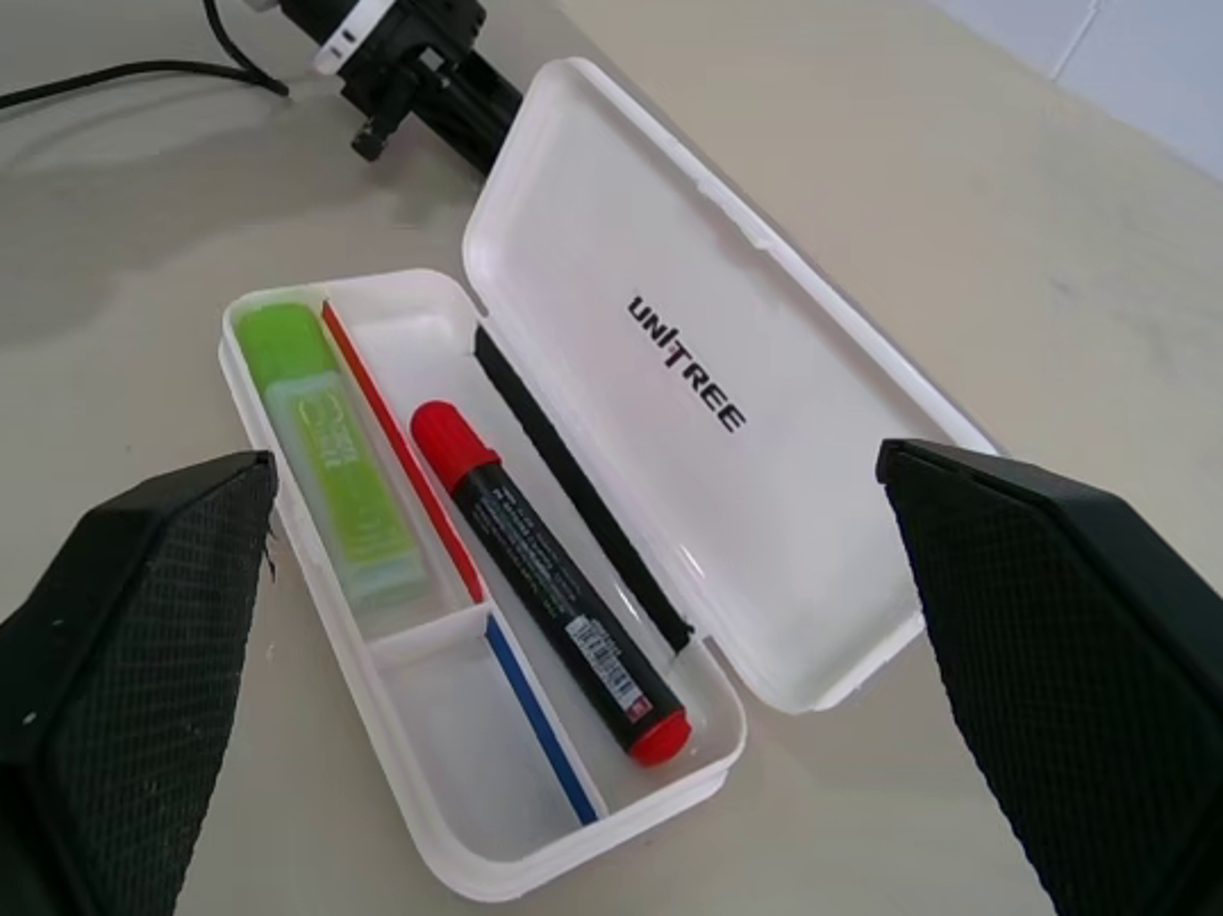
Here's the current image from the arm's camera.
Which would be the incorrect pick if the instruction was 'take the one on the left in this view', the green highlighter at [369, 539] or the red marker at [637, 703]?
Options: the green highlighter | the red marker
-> the red marker
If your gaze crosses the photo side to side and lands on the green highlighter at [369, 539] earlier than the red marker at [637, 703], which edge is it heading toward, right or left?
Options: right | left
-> right
